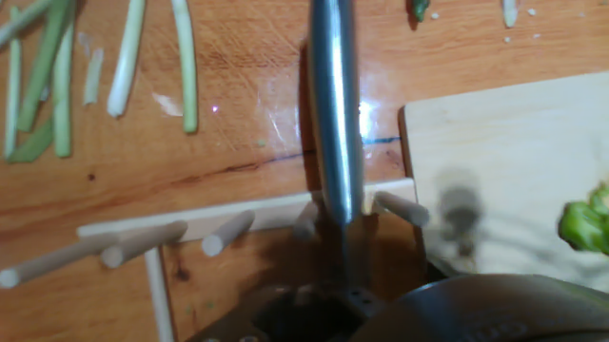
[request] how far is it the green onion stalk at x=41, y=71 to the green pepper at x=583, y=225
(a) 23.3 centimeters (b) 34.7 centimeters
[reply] (b) 34.7 centimeters
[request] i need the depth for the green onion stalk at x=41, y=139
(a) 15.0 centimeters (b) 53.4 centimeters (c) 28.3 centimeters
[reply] (c) 28.3 centimeters
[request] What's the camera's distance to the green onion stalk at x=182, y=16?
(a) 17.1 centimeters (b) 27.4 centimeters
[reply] (b) 27.4 centimeters
